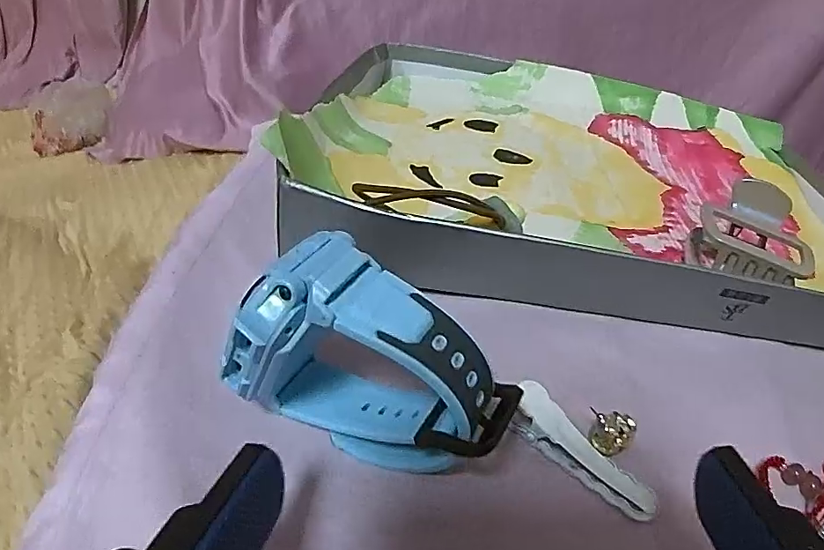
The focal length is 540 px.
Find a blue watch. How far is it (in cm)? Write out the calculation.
Pixel: (324, 286)
Edges: (255, 284), (471, 457)
Size in pixels = √((471 − 255)² + (457 − 284)²) = 277 px
Physical size ≈ 6.6 cm
Distance from the camera = focal length × physical size ÷ size in pixels = 540 × 6.6 ÷ 277 = 12.9 cm
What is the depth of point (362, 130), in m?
0.290
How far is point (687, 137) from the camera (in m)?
0.392
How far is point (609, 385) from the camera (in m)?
0.187
